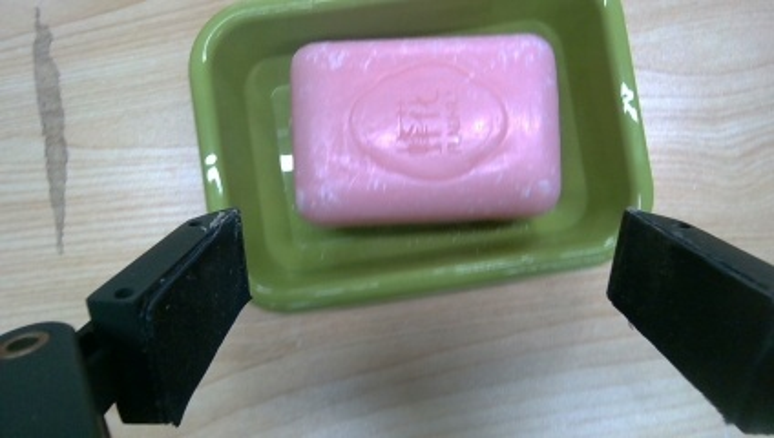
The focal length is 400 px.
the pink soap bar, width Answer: Around 5.2 centimetres, I'd say.
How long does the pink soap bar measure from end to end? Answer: 7.4 centimetres.
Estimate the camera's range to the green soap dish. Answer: Maybe 13.6 centimetres.
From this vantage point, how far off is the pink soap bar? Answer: That's 10.9 centimetres.
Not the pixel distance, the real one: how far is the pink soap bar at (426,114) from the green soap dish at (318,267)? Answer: Just about 6.3 centimetres.
